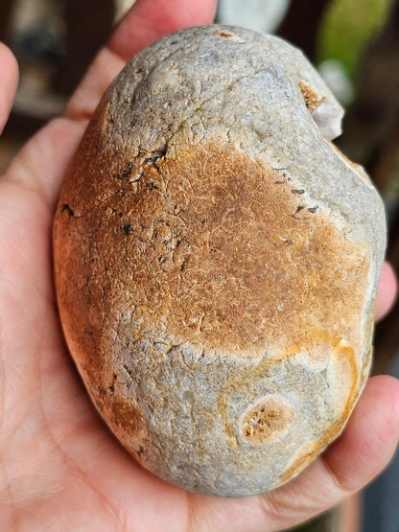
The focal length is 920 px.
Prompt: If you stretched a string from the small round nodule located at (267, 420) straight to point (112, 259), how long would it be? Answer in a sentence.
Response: My estimate is 2.1 inches.

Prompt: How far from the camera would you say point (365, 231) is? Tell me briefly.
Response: Approximately 8.9 inches.

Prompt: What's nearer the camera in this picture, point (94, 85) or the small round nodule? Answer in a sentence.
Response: The small round nodule sits closer.

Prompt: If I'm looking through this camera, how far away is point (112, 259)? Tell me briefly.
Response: About 8.9 inches from the camera.

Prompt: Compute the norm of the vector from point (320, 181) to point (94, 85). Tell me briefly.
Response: Best guess: 4.0 inches.

